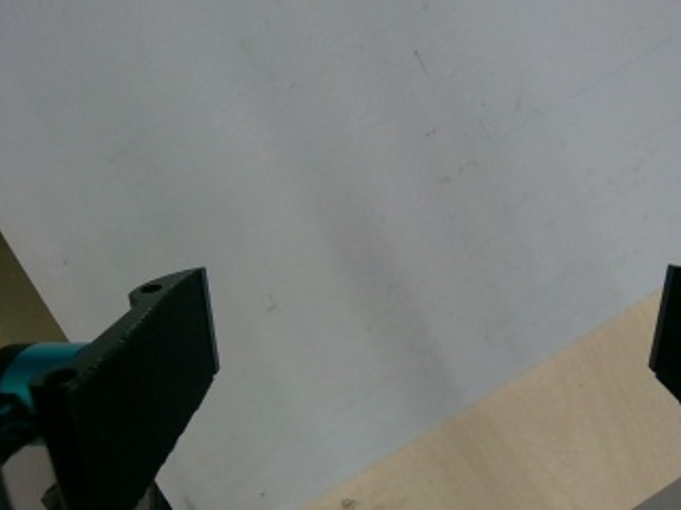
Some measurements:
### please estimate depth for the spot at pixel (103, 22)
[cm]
25.4 centimetres

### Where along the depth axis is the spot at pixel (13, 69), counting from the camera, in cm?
25.5 centimetres

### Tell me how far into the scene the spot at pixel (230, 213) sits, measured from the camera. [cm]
25.4 centimetres

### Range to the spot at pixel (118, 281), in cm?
25.4 centimetres

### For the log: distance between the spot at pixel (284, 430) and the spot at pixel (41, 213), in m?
0.171 metres

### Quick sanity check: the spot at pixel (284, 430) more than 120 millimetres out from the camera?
Yes

